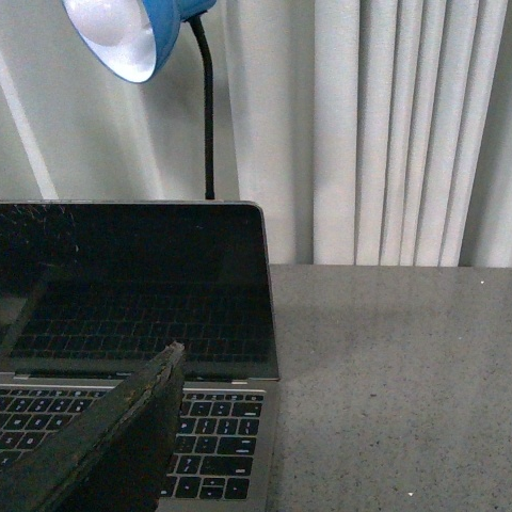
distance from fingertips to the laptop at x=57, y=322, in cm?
36.7cm

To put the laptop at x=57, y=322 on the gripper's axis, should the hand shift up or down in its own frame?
down

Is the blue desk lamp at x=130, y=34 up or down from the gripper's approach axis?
up

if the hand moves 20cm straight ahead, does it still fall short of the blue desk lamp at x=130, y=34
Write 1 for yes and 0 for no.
1

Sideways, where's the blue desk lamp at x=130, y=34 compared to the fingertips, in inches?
left 6.6in

